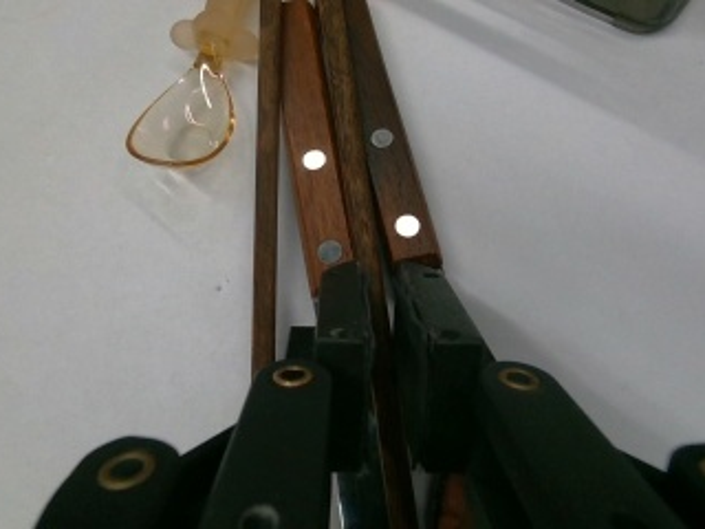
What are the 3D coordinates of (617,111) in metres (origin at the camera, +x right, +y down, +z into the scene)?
(0.075, -0.044, 0.139)

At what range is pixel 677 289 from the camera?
0.387 ft

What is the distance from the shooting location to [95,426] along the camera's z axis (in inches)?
4.41

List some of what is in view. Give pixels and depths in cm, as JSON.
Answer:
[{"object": "wooden handles", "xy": [309, 122], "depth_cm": 11.6}, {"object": "dark chopstick", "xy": [346, 89], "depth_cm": 12.0}]

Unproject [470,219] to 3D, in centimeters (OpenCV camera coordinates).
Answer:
(3.1, -1.2, 12.9)

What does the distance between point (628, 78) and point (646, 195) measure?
40 mm

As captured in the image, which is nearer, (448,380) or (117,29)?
(448,380)

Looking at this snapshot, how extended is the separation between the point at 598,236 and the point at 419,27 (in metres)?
0.09

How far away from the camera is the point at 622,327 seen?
0.378 feet

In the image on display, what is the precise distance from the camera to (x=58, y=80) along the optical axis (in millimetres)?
154

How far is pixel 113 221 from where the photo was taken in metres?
0.13

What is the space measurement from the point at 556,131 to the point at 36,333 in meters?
0.15

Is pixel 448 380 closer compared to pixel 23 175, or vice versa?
pixel 448 380

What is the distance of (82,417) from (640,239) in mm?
145

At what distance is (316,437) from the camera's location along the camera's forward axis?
0.181ft

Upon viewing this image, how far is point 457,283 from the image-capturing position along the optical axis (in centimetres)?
12.4

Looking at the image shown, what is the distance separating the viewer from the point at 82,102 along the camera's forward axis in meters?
0.15

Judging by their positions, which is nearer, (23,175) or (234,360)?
(234,360)
